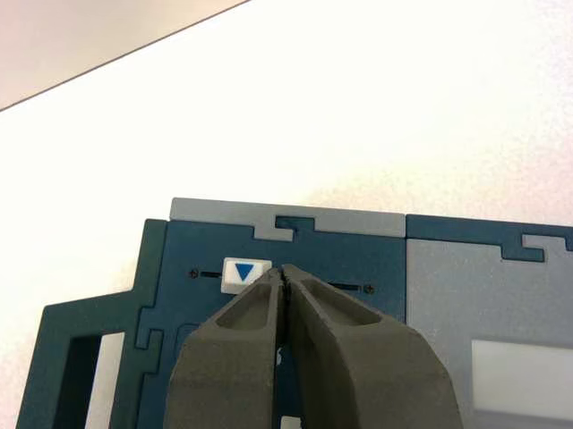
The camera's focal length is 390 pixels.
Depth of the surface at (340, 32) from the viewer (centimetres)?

30.2 cm.

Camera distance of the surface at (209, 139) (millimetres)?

275 mm.

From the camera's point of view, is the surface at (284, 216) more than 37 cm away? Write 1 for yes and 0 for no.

0

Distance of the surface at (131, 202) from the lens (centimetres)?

26.2 cm.

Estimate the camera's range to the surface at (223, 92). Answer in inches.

11.3 in.

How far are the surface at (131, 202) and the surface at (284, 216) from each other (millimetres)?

145 mm.

